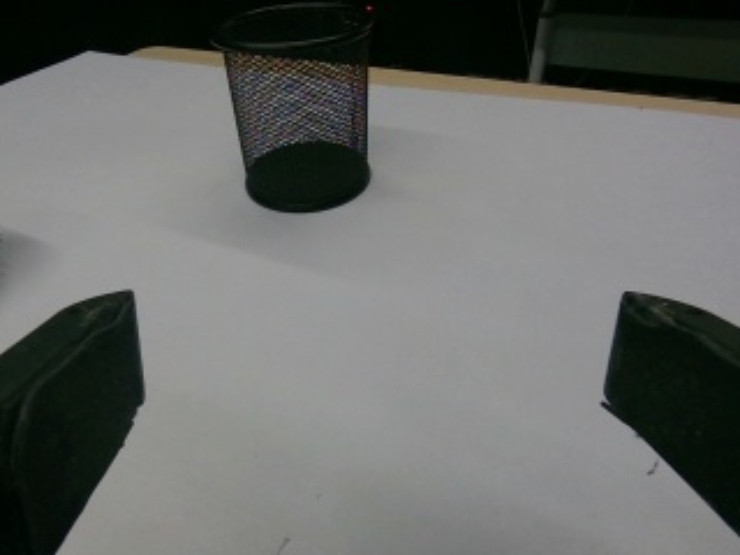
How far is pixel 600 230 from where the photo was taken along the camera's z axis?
286 millimetres

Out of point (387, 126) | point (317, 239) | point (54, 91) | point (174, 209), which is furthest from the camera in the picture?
point (54, 91)

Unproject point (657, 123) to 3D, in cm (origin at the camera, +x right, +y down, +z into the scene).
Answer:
(20.7, -11.1, 38.1)

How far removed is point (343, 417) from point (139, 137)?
1.037 feet

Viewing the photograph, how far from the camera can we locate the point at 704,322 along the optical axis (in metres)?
0.078

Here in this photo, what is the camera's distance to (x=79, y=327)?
2.60 inches

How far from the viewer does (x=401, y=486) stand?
17.6 centimetres

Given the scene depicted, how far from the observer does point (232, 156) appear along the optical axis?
0.365m

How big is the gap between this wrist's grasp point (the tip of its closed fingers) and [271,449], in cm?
10.1

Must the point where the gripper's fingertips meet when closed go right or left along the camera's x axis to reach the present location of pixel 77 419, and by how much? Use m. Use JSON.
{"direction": "left", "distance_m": 0.037}

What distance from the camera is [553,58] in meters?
1.581

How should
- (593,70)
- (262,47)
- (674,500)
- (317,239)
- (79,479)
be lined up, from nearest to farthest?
(79,479), (674,500), (262,47), (317,239), (593,70)

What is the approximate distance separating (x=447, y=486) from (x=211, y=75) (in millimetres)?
465

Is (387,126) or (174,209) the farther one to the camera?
(387,126)

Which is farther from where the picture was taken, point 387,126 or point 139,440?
point 387,126

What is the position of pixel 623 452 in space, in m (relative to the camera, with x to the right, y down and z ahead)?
(0.089, 0.062, 0.186)

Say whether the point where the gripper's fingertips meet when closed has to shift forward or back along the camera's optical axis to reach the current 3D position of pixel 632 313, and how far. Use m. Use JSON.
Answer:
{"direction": "back", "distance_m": 0.028}

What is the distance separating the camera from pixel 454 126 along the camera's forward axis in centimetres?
38.9

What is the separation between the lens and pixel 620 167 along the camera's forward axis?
1.103 feet

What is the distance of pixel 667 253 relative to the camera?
270 mm

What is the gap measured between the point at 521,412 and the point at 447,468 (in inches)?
1.52

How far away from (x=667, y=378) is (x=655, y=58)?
1698 millimetres

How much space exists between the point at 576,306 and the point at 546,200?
9.1 centimetres

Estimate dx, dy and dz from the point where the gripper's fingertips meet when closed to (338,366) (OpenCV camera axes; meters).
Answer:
(-0.013, 0.032, 0.103)

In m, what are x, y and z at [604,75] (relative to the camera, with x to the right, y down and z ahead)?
(0.758, -0.659, 1.696)

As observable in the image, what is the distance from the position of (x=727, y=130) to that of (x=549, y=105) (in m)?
0.119

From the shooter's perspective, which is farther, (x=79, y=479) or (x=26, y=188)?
(x=26, y=188)
